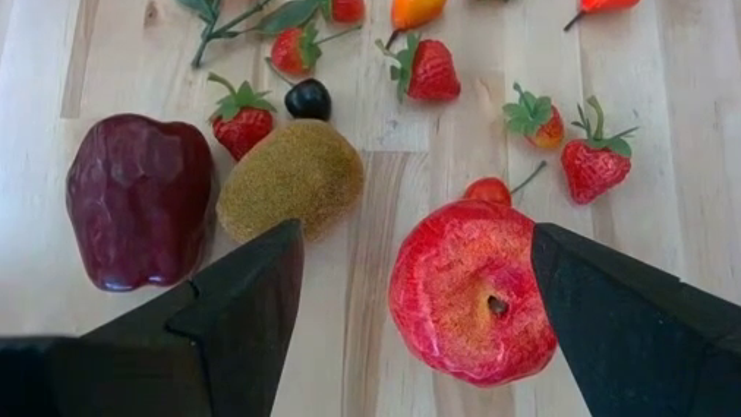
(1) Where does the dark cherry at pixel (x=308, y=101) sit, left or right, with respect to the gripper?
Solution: Left.
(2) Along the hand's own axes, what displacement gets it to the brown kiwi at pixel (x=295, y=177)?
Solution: Left 4.7 cm; down 2.5 cm; forward 10.0 cm.
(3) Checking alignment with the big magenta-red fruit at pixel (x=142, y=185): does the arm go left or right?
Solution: Left.
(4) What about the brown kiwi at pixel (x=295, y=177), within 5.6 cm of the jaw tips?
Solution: No.
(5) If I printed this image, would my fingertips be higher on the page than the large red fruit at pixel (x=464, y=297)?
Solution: Yes.
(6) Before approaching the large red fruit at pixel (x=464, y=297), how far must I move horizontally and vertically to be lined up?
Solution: Right 2.4 cm; down 5.8 cm.
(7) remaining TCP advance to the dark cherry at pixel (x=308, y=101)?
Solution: 15.2 cm.
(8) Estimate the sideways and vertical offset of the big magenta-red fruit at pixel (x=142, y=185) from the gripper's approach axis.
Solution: Left 11.4 cm; down 2.7 cm.
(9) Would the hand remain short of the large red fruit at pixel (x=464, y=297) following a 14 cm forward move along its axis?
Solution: No.
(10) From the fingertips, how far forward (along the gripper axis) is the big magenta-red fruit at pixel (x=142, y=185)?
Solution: 9.5 cm.
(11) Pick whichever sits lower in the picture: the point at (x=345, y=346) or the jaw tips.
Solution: The point at (x=345, y=346).
